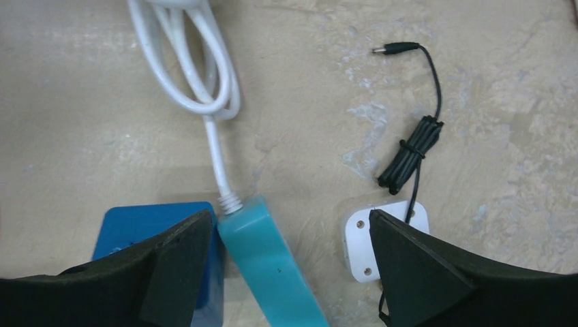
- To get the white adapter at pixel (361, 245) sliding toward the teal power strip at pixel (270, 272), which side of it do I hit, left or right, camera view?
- right
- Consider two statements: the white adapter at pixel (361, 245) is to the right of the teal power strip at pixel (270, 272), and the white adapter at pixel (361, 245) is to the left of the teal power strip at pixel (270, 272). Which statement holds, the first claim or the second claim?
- the first claim
